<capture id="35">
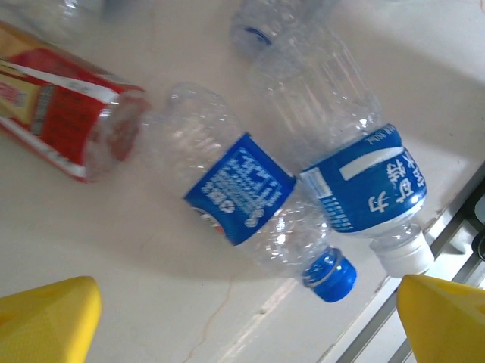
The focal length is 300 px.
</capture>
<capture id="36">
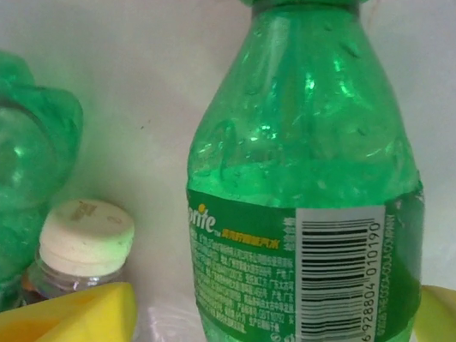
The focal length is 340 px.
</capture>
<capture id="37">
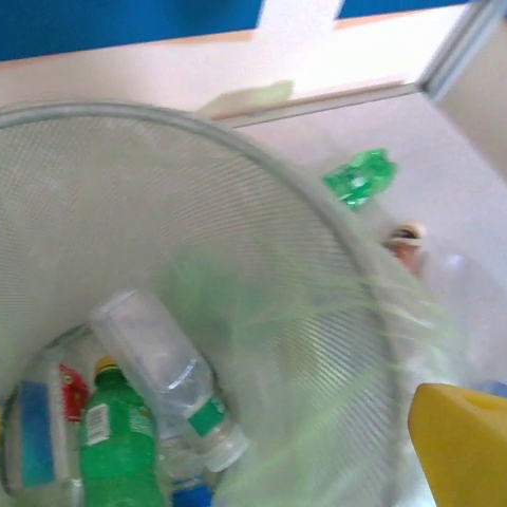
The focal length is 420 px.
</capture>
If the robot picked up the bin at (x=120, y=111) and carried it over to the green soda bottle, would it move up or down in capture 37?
down
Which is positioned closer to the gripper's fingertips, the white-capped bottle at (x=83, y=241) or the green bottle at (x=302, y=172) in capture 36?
green bottle
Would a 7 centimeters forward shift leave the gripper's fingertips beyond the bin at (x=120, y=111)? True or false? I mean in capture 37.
False.
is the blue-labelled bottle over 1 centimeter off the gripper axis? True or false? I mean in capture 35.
True.
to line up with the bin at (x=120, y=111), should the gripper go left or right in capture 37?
left
